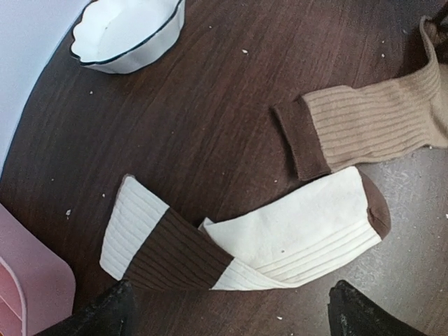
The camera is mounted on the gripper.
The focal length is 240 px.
Is the white bowl at pixel (122, 36) to the left or right of the dark brown cuff at pixel (292, 115) in the image?
Left.
The white bowl at pixel (122, 36) stays where it is. Does the sock at pixel (304, 236) need to be moved left or right to reach it?
Left.
Direction in the image for moving the white bowl at pixel (122, 36) to the dark brown cuff at pixel (292, 115)? Answer up or down.
Down.
gripper goes 10 centimeters forward, fingertips short of the sock at pixel (304, 236)? Yes or no?
No.
Considering only the vertical axis of the image, is the sock at pixel (304, 236) down or up from the white bowl at pixel (122, 36)?
Down.
